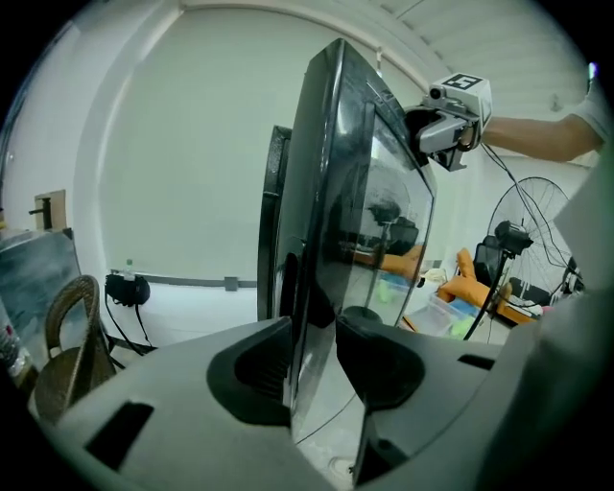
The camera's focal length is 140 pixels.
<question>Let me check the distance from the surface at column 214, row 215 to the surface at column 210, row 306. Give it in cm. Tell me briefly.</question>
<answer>Around 51.0 centimetres, point to point.</answer>
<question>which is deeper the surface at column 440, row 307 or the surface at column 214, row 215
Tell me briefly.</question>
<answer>I think the surface at column 440, row 307.</answer>
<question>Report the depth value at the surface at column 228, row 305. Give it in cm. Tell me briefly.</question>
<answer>The camera is 73.2 centimetres from the surface at column 228, row 305.</answer>
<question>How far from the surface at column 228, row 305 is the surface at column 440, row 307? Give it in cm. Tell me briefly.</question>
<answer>Somewhere around 188.3 centimetres.</answer>
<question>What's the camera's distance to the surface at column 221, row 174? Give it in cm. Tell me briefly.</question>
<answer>Estimated at 62.7 centimetres.</answer>
